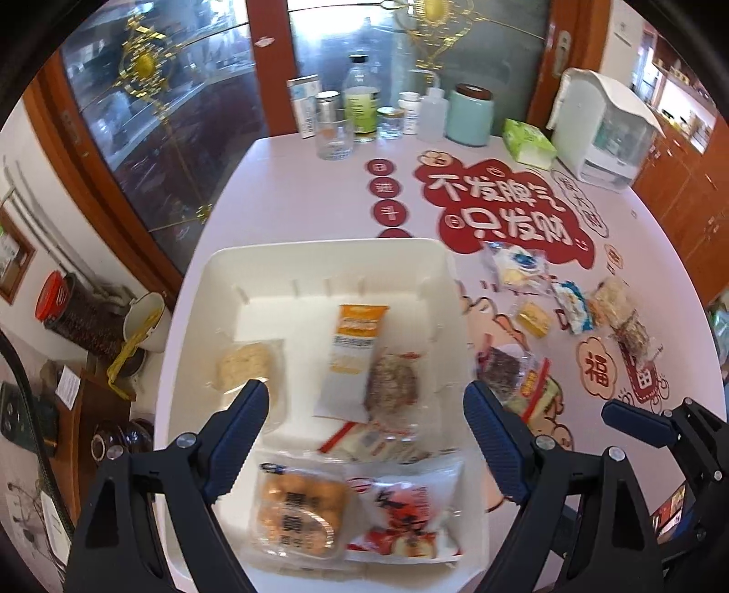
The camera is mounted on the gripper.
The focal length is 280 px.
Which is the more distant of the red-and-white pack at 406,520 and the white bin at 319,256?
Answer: the white bin
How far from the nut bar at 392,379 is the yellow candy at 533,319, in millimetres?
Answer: 184mm
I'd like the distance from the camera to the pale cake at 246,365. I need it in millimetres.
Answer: 250mm
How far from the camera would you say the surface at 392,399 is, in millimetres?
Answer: 236mm
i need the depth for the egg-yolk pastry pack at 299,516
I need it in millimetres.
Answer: 171mm
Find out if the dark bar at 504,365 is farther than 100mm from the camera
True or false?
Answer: true
